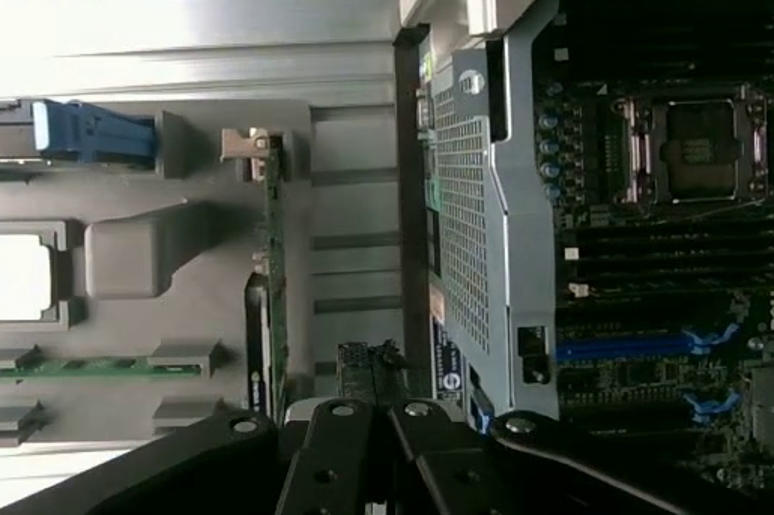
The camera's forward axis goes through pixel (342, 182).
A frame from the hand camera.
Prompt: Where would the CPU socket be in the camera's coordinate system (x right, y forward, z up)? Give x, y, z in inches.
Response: 8.3, 13.8, 1.0

